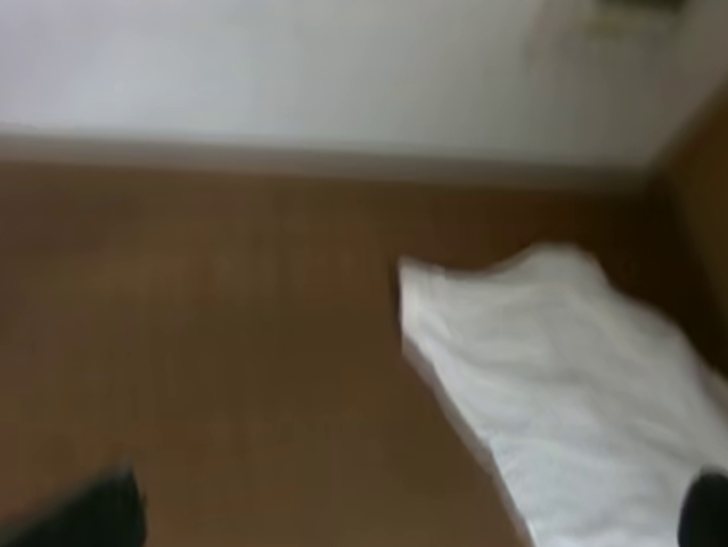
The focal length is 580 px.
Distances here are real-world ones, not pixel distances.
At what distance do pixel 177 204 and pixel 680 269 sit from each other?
51.0cm

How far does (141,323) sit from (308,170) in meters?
0.212

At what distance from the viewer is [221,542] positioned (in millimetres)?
380

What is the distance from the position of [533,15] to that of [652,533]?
41.4 cm

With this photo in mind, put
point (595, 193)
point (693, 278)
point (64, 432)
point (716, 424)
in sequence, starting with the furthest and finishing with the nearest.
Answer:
point (595, 193) > point (693, 278) > point (716, 424) > point (64, 432)

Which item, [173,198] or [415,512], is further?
[173,198]

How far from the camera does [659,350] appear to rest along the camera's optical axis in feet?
1.653

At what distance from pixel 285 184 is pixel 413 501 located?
0.303m

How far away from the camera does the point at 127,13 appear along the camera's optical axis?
0.420 metres

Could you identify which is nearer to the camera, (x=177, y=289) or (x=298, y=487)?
(x=298, y=487)

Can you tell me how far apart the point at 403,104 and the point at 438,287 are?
0.166 m

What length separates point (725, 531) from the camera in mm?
78

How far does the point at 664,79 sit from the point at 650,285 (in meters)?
0.202

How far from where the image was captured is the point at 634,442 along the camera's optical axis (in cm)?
46.6

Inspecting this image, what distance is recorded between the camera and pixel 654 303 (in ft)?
1.836

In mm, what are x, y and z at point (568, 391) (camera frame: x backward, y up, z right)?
(-482, -101, 177)

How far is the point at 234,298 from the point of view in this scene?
1.565ft

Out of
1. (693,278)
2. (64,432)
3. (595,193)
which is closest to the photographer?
(64,432)

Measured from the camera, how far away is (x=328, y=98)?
1.647 feet

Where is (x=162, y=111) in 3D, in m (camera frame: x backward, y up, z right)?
(-0.499, 0.135, -0.167)

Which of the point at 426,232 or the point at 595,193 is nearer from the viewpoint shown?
the point at 426,232

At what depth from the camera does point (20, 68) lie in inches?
17.81

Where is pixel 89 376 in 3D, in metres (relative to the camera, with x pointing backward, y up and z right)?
(-0.423, -0.073, -0.193)
